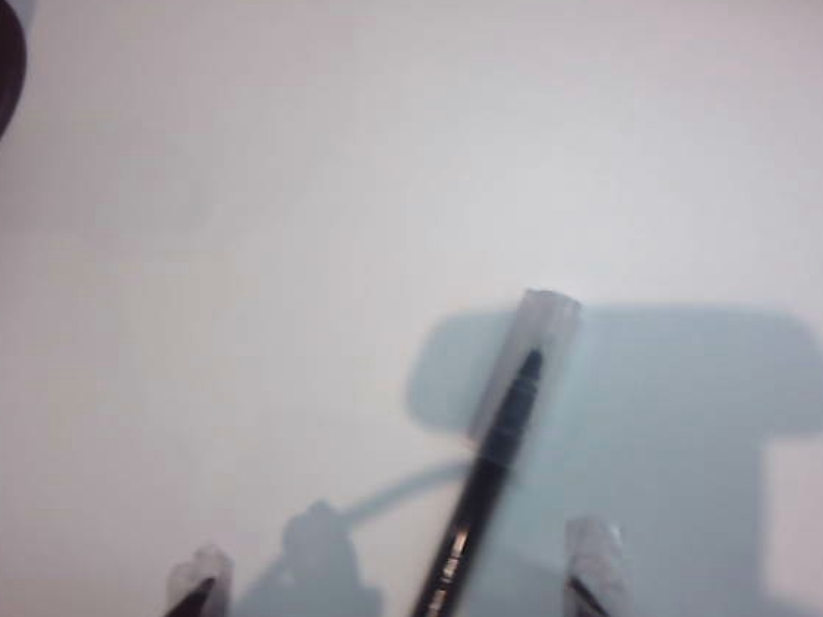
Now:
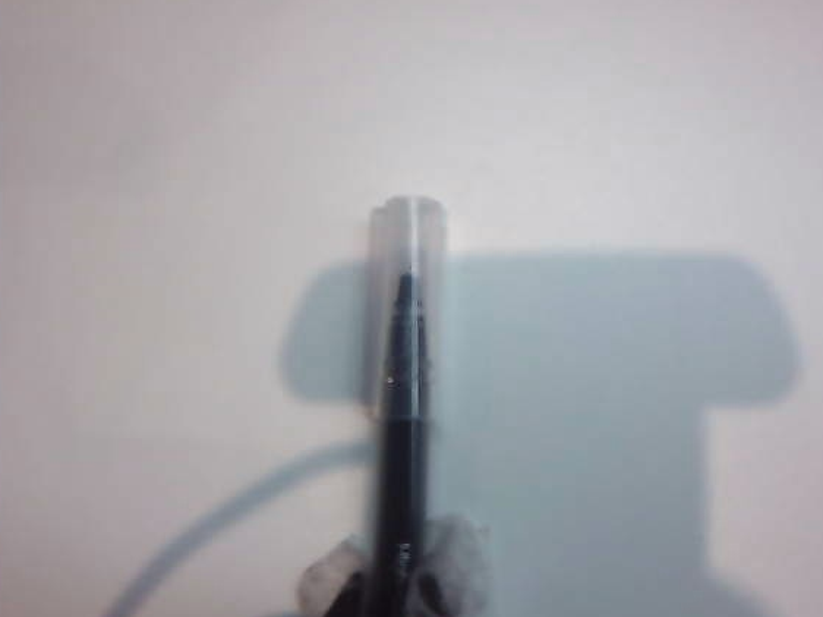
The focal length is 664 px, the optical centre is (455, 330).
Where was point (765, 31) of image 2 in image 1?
[711, 150]
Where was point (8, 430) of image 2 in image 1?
[145, 452]
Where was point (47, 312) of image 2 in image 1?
[176, 365]
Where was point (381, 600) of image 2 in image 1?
on the gripper
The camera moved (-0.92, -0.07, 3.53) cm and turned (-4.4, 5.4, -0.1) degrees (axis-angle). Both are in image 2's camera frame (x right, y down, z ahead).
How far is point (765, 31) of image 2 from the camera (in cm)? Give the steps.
Same point in image 1: (711, 150)
Lens distortion: small
Without the rotation = (711, 150) rotated by (4.4, -5.4, 0.1) degrees = (647, 101)
Disparity in x = 647 − 765 = -118 px
Pixels from centre = 647 − 455 = 192 px
Depth = (focal length × move right − pixels from centre × move ahead) ÷ disparity = (664 × (-0.92) − 192 × 3.53) ÷ (-118) = (-610.88 − 677.76) ÷ (-118) = -1288.64 ÷ (-118) = 10.9 cm
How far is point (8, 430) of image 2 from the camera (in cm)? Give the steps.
Same point in image 1: (145, 452)
Lens distortion: small
Without the rotation = (145, 452) rotated by (4.4, -5.4, 0.1) degrees = (69, 404)
Disparity in x = 69 − 8 = 61 px
Pixels from centre = 69 − 455 = -386 px
Depth = (focal length × move right − pixels from centre × move ahead) ÷ disparity = (664 × (-0.92) − (-386) × 3.53) ÷ 61 = (-610.88 − (-1362.58)) ÷ 61 = 751.7 ÷ 61 = 12.3 cm
